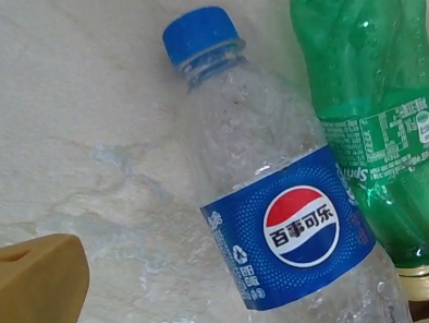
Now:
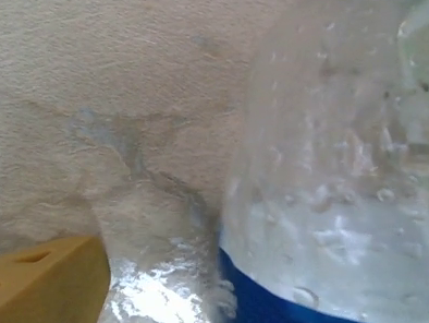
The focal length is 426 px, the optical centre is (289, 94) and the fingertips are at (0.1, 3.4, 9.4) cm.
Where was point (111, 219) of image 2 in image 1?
[114, 201]
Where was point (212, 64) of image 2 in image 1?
[163, 117]
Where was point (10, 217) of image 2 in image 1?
[60, 203]
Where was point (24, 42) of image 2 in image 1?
[69, 110]
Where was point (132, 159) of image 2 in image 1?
[124, 168]
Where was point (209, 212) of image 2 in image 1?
[166, 194]
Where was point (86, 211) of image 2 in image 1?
[100, 197]
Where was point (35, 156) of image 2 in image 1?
[74, 169]
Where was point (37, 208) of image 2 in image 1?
[75, 197]
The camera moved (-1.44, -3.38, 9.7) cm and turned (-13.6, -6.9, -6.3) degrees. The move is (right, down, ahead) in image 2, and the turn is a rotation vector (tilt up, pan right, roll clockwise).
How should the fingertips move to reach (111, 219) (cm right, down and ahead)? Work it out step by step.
Same point in image 1: (114, 201)
Lens distortion: small
Without the rotation = (114, 201) rotated by (13.6, 6.9, 6.3) degrees = (170, 80)
Parallax in y = 80 − 219 = -139 px
Pixels from centre = 80 − 94 = -14 px
Depth = (focal length × move down − pixels from centre × move ahead) / parallax = (426 × (-3.38) − (-14) × 9.7) / (-139) = (-1439.88 − (-135.8)) / (-139) = -1304.08 / (-139) = 9.4 cm
Right of the camera = (x − centre x) × depth / focal length = (111 − 289) × 9.4 / 426 = -3.9 cm
Down from the camera = (y − centre y) × depth / focal length = (219 − 94) × 9.4 / 426 = 2.8 cm
Offset = (right, down, depth) − fingertips = (-3.9, 2.8, 9.4) − (0.1, 3.4, 9.4) = (-4.0, -0.6, 0.0) cm
Between the fingers? maybe
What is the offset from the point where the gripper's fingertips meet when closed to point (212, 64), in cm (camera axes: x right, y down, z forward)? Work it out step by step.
Same point in image 1: (163, 117)
Lens distortion: small
Without the rotation = (163, 117) rotated by (13.6, 6.9, 6.3) degrees = (219, 5)
Parallax in y = 5 − 64 = -59 px
Pixels from centre = 5 − 94 = -89 px
Depth = (focal length × move down − pixels from centre × move ahead) / parallax = (426 × (-3.38) − (-89) × 9.7) / (-59) = (-1439.88 − (-863.3)) / (-59) = -576.58 / (-59) = 9.8 cm
Right of the camera = (x − centre x) × depth / focal length = (212 − 289) × 9.8 / 426 = -1.8 cm
Down from the camera = (y − centre y) × depth / focal length = (64 − 94) × 9.8 / 426 = -0.7 cm
Offset = (right, down, depth) − fingertips = (-1.8, -0.7, 9.8) − (0.1, 3.4, 9.4) = (-1.9, -4.1, 0.4) cm
Between the fingers? no
